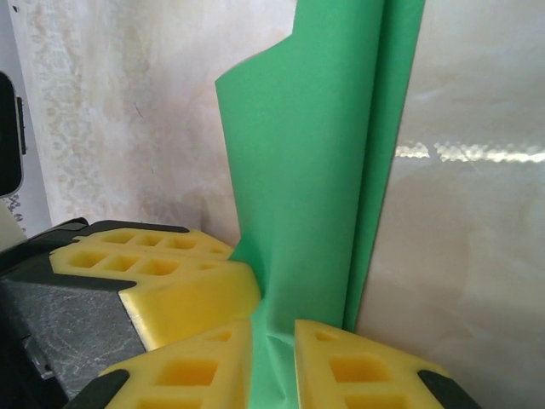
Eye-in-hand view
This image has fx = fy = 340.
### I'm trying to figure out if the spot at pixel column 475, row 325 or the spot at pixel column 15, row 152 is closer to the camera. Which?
spot at pixel column 475, row 325

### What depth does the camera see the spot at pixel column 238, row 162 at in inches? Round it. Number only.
4

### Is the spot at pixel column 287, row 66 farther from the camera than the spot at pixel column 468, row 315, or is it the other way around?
spot at pixel column 287, row 66

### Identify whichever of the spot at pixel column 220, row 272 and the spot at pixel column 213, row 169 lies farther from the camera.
spot at pixel column 213, row 169

